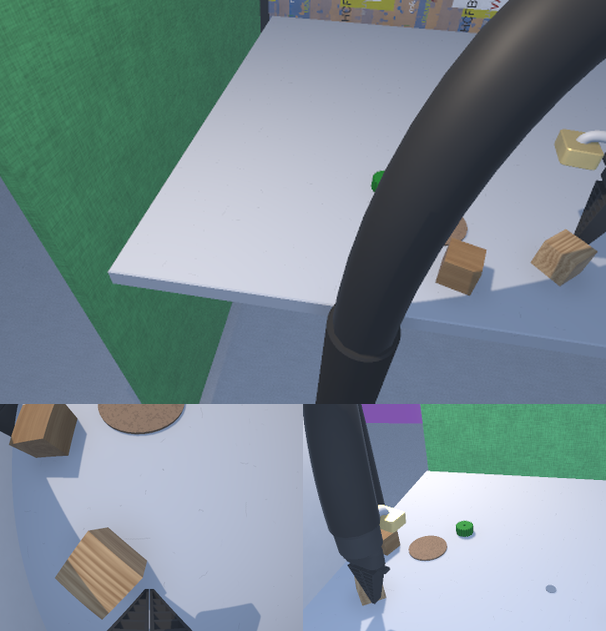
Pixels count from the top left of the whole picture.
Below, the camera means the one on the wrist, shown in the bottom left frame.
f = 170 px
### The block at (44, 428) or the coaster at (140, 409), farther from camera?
the coaster

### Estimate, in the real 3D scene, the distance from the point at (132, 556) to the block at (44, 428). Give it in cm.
13.4 centimetres

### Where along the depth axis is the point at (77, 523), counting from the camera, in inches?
6.2 inches

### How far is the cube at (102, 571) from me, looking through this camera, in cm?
10.9 centimetres

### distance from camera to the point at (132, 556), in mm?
135 millimetres

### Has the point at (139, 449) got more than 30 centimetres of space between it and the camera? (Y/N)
N

